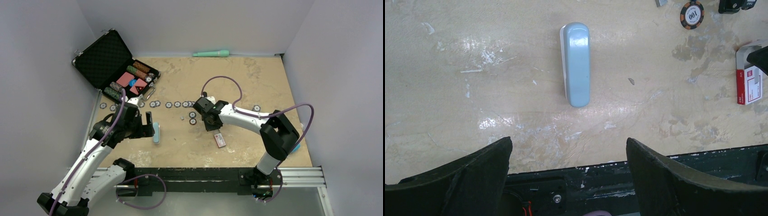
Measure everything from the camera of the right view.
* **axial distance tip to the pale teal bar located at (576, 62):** 112 mm
